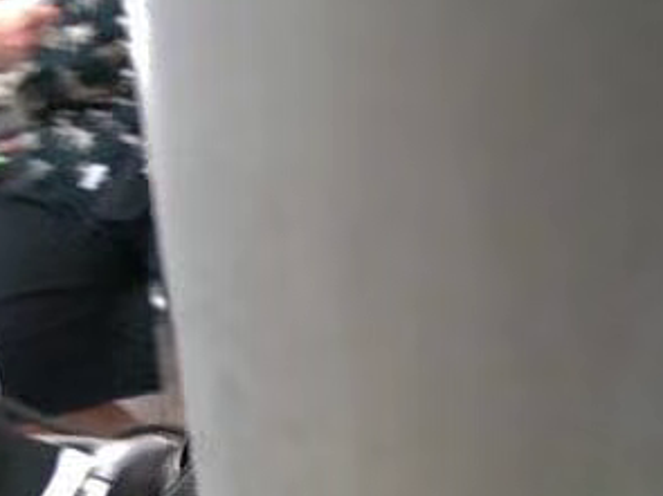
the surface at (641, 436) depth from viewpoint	4.7 centimeters.
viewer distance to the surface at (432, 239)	4.6 centimeters.
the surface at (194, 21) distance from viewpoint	4.7 centimeters.
